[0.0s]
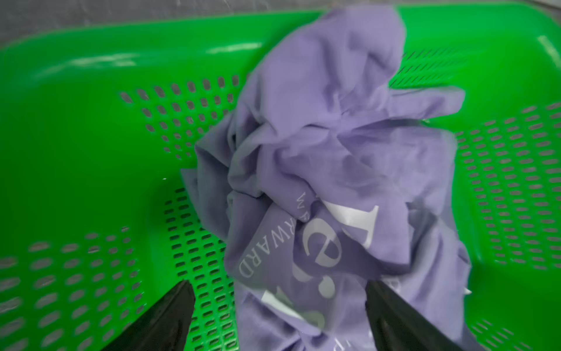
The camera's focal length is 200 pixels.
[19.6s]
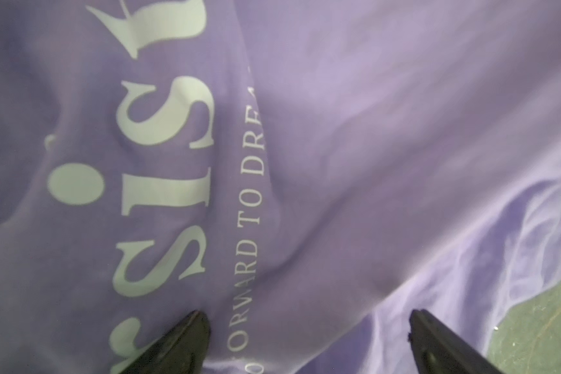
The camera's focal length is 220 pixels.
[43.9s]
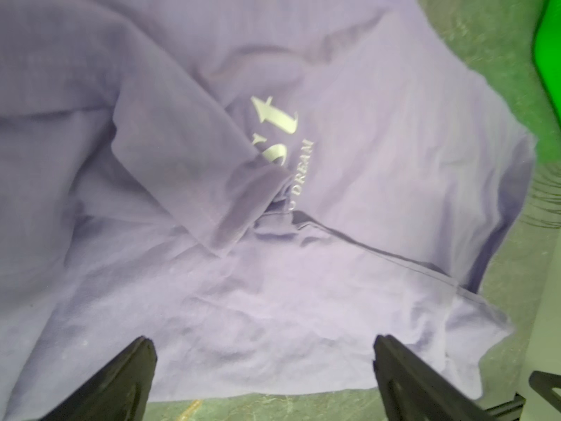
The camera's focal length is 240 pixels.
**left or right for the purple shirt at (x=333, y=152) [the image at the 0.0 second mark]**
right

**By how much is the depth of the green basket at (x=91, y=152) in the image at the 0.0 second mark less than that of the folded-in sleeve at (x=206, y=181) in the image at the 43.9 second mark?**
66 mm

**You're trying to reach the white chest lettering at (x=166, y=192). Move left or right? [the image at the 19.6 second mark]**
left

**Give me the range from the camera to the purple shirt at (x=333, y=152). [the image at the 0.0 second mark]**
around 133 mm

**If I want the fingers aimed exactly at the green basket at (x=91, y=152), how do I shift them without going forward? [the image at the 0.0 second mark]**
94 mm left and 54 mm up

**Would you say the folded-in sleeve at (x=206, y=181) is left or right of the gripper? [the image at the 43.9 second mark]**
left

